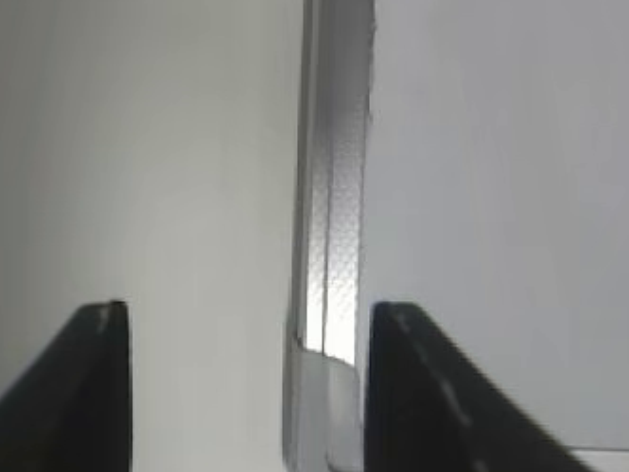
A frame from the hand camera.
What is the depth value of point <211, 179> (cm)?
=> About 28.7 centimetres.
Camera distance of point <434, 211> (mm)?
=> About 295 millimetres.
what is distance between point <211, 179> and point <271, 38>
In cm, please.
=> About 4.8 centimetres.
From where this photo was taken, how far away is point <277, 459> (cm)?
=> About 30.0 centimetres.
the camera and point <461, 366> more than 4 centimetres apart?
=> Yes.
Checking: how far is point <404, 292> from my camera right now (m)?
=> About 0.297 metres.
